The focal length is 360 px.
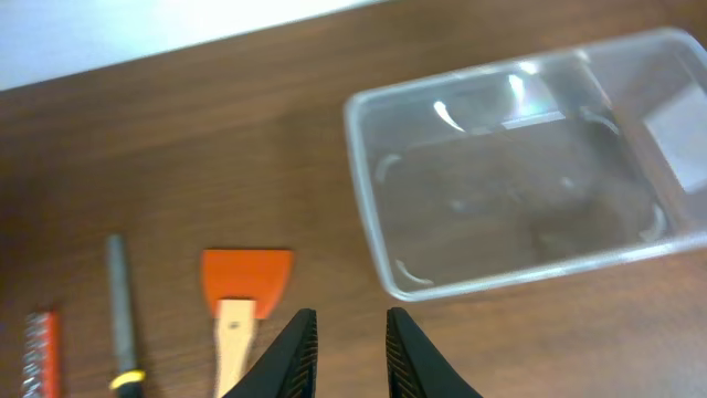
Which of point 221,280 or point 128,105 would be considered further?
point 128,105

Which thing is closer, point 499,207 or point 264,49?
point 499,207

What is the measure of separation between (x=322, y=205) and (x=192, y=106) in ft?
0.739

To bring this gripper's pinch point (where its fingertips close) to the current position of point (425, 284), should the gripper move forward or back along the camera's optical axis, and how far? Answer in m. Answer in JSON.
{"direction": "forward", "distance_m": 0.263}

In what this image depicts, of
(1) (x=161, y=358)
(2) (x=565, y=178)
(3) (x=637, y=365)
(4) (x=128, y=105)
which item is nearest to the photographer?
(3) (x=637, y=365)

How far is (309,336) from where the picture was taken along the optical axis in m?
0.083

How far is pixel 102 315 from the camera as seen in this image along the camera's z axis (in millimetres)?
376

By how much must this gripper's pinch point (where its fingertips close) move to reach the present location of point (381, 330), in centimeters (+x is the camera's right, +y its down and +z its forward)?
(2.7, 9.3, 25.2)

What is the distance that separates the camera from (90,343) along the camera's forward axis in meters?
0.367

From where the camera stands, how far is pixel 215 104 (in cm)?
46.2

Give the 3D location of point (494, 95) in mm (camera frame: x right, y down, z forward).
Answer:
(142, -106, 365)

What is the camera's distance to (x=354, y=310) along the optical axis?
35.6 cm

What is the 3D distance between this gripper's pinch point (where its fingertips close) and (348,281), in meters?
0.276

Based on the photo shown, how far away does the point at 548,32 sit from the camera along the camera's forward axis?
454 mm

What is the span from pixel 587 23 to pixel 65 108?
699mm

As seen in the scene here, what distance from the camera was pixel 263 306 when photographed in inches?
14.07

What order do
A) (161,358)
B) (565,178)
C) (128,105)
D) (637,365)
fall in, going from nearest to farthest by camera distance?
(637,365) < (161,358) < (565,178) < (128,105)

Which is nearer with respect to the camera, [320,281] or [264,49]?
[320,281]

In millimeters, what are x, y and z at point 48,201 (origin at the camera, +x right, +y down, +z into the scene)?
(-375, 3, 433)

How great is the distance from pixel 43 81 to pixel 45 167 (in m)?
0.147

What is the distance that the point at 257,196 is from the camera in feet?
1.343

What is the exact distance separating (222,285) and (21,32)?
0.408 m

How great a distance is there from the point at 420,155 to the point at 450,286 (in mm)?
148

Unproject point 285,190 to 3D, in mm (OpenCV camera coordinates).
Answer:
(-79, -10, 409)

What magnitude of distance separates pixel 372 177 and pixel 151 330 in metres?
0.281

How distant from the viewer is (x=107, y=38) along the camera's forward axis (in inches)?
18.42

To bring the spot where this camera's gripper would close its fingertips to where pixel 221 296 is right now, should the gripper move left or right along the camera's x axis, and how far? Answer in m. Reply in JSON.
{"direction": "left", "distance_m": 0.135}
